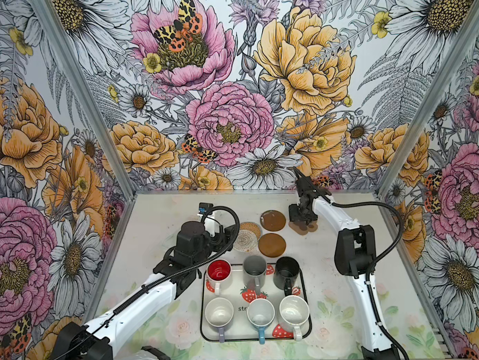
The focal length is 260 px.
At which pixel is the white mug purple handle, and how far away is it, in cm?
(219, 312), 86.6 cm
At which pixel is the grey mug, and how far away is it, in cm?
(254, 267), 86.2 cm
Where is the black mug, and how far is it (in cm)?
(286, 271), 94.8 cm
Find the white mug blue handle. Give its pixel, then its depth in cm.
(261, 313), 86.1 cm
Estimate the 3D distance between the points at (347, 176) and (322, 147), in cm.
22.4
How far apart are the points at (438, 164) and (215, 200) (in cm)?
87.8
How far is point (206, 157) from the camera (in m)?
1.148
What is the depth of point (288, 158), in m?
1.149
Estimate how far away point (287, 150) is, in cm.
111.6
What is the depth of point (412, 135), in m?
1.038
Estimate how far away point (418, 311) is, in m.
0.894
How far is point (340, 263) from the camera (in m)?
0.719
